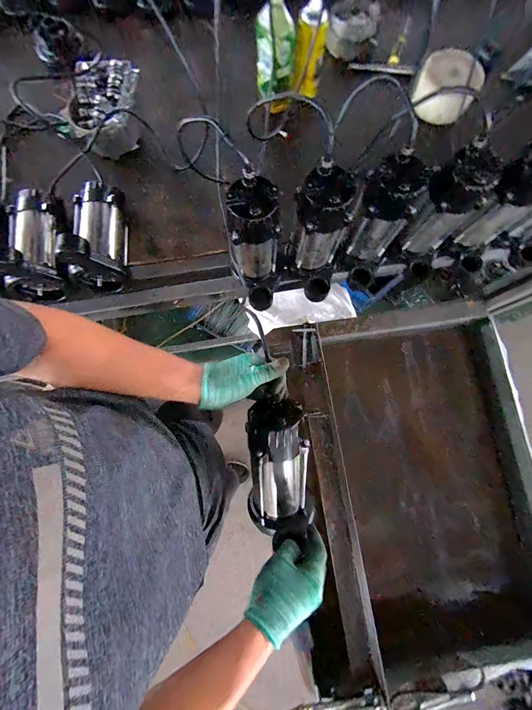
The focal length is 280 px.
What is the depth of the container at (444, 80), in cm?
73.7
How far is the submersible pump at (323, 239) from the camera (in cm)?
56.5
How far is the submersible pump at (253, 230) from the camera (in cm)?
57.8
